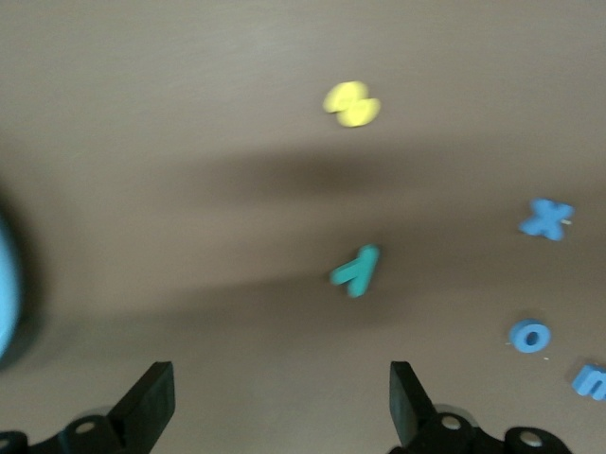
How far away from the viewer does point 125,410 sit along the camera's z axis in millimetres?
114

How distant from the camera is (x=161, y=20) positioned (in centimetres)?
19.5

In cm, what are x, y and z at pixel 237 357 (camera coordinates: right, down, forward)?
(-4.9, 9.1, 26.3)

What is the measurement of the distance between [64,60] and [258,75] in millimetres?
105

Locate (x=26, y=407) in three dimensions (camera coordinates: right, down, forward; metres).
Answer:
(-0.206, 0.130, 0.268)

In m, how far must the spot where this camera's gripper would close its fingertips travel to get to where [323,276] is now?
0.09

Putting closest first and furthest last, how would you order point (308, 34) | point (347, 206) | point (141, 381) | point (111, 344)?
point (141, 381) < point (308, 34) < point (347, 206) < point (111, 344)

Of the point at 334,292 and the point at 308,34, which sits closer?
the point at 308,34

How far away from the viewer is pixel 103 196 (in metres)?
0.22

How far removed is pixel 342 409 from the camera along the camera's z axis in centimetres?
28.2

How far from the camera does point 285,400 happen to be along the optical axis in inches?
10.92

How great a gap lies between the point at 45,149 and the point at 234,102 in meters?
0.11

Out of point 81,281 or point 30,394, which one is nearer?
point 81,281

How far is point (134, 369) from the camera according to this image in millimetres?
262

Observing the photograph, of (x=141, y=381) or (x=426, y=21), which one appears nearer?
(x=141, y=381)

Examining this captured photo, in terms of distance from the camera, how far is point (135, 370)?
0.862 feet

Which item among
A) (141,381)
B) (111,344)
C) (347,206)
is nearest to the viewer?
(141,381)

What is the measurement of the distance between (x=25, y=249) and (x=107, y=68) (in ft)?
0.41

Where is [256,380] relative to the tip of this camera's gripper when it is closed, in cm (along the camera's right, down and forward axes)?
(-2.7, 4.8, 10.6)

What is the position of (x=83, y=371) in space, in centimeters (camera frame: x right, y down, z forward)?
(-15.9, 10.1, 26.1)

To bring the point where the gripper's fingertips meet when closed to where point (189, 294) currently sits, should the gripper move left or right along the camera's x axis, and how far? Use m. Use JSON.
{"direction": "left", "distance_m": 0.068}

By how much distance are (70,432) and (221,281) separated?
0.476 feet

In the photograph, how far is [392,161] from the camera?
22.4 cm

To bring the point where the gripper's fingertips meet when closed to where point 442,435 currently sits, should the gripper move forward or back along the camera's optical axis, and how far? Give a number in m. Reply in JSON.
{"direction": "back", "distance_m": 0.065}

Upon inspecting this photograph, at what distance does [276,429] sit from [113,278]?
169mm

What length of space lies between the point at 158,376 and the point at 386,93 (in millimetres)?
185

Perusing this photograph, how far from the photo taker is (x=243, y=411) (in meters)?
0.28
